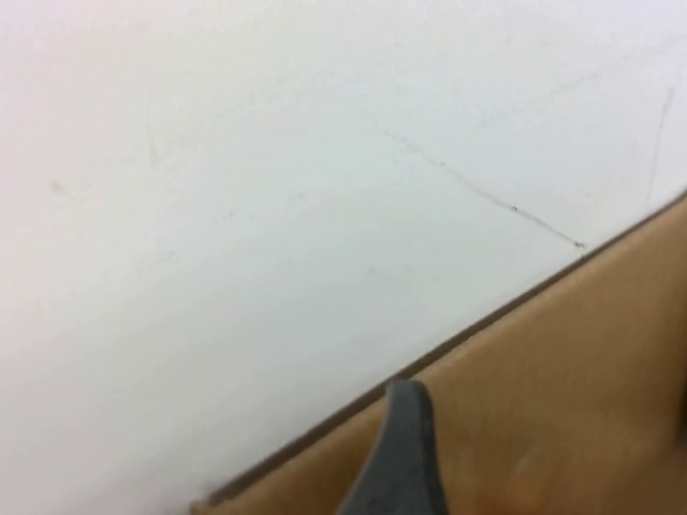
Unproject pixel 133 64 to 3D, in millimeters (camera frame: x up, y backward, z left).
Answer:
(43, -140, 44)

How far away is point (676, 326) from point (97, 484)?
270 mm

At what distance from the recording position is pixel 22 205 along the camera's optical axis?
0.140 metres

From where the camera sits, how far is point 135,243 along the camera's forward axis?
15.8 cm

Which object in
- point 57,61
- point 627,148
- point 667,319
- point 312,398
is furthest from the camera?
point 667,319

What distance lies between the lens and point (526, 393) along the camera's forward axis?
0.869ft

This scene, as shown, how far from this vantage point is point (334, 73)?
6.61 inches

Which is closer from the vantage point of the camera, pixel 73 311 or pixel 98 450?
pixel 73 311

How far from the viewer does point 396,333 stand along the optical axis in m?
0.224

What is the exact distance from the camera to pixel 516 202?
0.230m

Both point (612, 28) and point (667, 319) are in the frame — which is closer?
point (612, 28)

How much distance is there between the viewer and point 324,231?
0.188 m

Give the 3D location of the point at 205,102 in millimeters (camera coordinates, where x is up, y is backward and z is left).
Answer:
(38, -153, 31)

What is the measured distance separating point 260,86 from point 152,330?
0.069 meters

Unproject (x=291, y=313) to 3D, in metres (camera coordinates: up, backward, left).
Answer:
(-0.014, -0.194, 0.014)

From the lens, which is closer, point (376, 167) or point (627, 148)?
point (376, 167)

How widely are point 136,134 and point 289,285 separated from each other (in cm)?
6.3

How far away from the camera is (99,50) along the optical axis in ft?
0.445

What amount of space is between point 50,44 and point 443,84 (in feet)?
0.349

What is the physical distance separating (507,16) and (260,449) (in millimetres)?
154

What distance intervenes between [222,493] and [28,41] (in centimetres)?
14.2

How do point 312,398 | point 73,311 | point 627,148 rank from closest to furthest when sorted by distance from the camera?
1. point 73,311
2. point 312,398
3. point 627,148

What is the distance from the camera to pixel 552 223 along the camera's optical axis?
0.246 m
